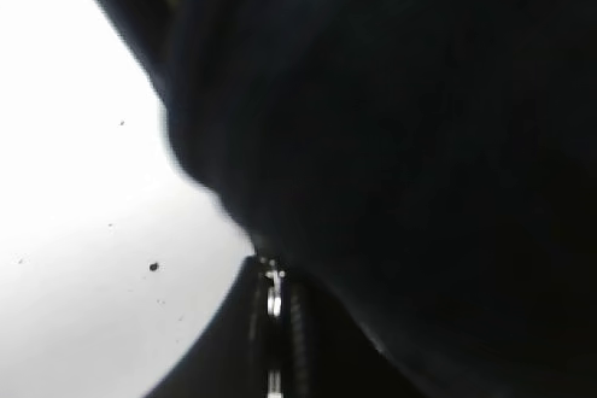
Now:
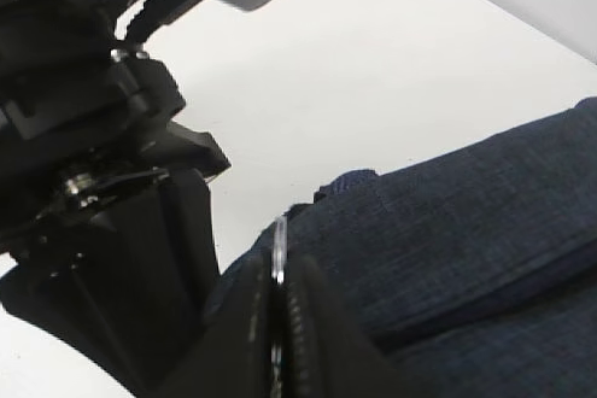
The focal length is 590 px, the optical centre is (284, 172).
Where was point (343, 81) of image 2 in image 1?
out of view
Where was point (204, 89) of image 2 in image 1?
out of view
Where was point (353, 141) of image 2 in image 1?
out of view
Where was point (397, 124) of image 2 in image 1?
out of view
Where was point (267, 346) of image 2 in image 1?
on the gripper
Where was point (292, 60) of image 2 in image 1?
out of view
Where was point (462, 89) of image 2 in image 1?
out of view
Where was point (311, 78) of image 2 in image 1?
out of view
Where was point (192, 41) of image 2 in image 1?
out of view
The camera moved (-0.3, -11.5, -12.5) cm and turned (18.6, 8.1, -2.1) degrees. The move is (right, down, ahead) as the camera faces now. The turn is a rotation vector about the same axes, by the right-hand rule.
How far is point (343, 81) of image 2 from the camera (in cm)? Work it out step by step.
Match in image 1: out of view, so can't triangulate
Depth ≈ 58.0 cm
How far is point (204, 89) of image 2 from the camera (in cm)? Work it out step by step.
Match in image 1: out of view, so can't triangulate
Depth ≈ 60.0 cm
